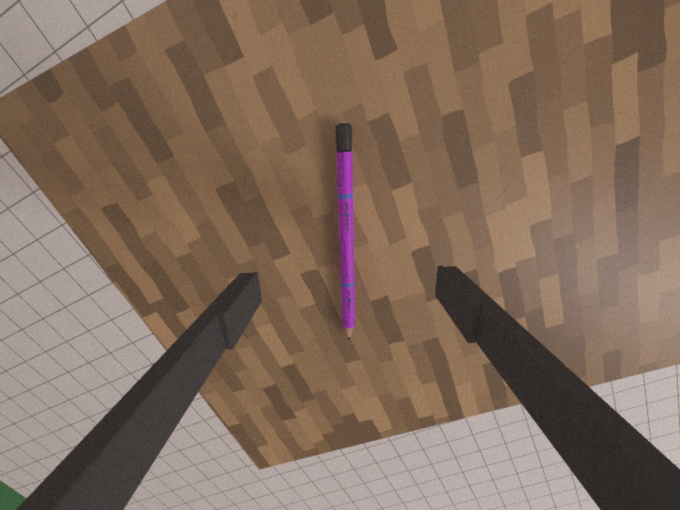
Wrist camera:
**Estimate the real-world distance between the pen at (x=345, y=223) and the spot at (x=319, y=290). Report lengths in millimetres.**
In the real scene, the pen at (x=345, y=223) and the spot at (x=319, y=290) are separated by 51 millimetres, point to point.

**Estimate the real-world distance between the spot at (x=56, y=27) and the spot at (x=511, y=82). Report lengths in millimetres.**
In the real scene, the spot at (x=56, y=27) and the spot at (x=511, y=82) are separated by 221 millimetres, point to point.

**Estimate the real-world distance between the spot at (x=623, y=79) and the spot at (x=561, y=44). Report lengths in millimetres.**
In the real scene, the spot at (x=623, y=79) and the spot at (x=561, y=44) are separated by 37 millimetres, point to point.

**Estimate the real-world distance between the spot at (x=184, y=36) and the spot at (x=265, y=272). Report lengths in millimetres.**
In the real scene, the spot at (x=184, y=36) and the spot at (x=265, y=272) are separated by 126 millimetres, point to point.

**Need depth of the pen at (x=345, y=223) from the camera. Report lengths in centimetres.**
Relative to the camera, the pen at (x=345, y=223) sits at a depth of 14.6 centimetres.

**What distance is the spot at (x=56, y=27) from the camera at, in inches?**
The camera sees the spot at (x=56, y=27) at a depth of 4.9 inches.

